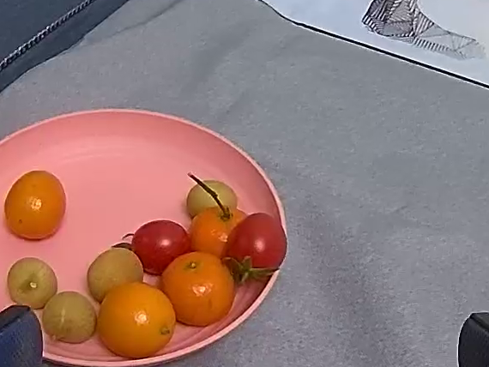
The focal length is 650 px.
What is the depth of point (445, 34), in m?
0.606
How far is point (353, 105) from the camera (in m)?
0.507
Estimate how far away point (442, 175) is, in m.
0.455
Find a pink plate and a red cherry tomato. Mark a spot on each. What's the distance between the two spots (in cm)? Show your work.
Pink plate: at (121, 164), depth ~ 41.5 cm
Red cherry tomato: at (159, 241), depth ~ 34.2 cm
Offset in the image plane ~ 5.5 cm
Depth offset = 41.5 - 34.2 = 7.3 cm
Distance = sqrt(offset in the image plane**2 + depth offset**2) = sqrt(5.5**2 + 7.3**2) = 9.1 cm
